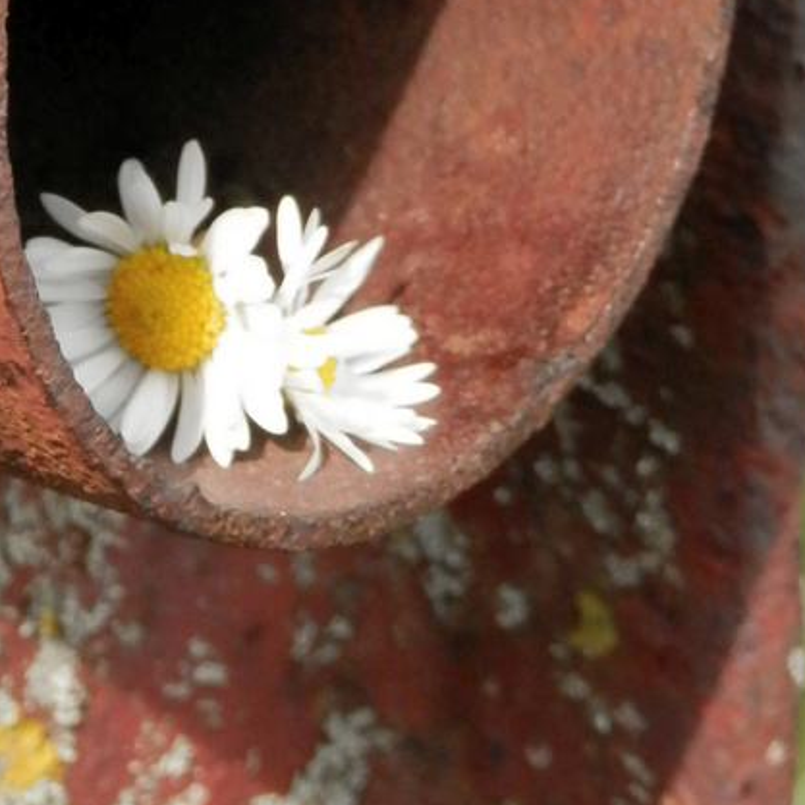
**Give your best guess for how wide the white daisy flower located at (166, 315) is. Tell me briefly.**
Maybe 2.3cm.

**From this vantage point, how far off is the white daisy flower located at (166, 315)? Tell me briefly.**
Around 26.0cm.

